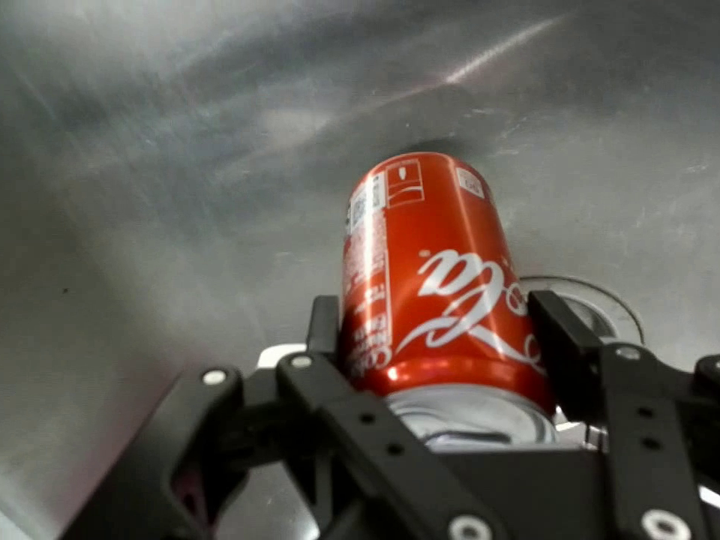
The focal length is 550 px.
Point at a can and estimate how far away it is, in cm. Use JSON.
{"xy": [439, 343], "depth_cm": 11.9}
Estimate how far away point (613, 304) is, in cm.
25.1
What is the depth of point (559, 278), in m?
0.246
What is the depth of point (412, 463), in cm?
8.4
